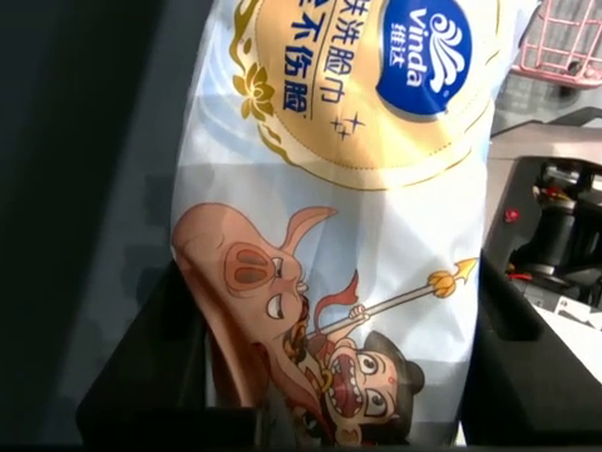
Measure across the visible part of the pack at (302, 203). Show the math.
Real size ≈ 6.9 cm
Edges: (176, 180), (482, 237)
Apparent size = √((482 − 176)² + (237 − 180)²) = 311 px
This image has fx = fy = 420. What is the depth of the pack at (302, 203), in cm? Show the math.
Depth = focal length × real size ÷ apparent size = 420 × 6.9 ÷ 311 = 9.3 cm
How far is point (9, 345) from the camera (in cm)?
21.7
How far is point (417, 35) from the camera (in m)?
0.081
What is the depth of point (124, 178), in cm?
21.6
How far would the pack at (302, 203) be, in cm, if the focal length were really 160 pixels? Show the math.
Depth = focal length × real size ÷ apparent size = 160 × 6.9 ÷ 311 = 3.5 cm
